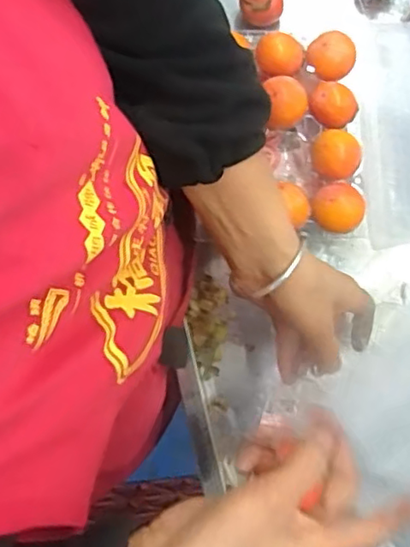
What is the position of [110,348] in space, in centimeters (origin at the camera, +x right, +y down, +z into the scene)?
(-4.5, 3.4, 31.0)

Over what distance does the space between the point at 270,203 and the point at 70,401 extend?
17.4 centimetres

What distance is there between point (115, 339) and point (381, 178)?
11.01 inches

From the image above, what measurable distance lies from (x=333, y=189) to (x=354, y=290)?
84 mm

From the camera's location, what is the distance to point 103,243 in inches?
10.30

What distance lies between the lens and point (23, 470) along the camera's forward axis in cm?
25.2

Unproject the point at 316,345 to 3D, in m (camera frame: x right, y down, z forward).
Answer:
(0.085, 0.052, 0.445)

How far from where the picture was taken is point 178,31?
0.32 m

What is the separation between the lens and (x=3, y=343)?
8.95 inches

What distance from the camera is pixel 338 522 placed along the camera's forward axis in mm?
375

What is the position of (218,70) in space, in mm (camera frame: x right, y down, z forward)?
(8, -121, 335)

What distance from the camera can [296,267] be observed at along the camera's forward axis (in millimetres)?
404

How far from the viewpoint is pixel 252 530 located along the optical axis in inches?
13.27

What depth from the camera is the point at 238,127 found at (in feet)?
1.15

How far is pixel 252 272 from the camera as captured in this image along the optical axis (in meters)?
0.41
